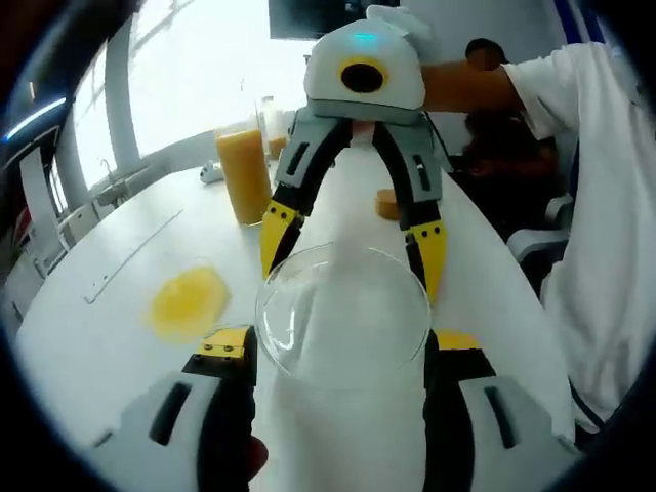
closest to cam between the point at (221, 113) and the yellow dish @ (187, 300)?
the yellow dish @ (187, 300)
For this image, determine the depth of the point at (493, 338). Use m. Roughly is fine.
0.13 m
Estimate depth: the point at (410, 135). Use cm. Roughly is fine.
14 cm
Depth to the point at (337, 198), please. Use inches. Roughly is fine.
14 in
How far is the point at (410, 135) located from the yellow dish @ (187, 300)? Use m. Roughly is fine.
0.27 m
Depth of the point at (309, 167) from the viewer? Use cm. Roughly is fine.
15 cm
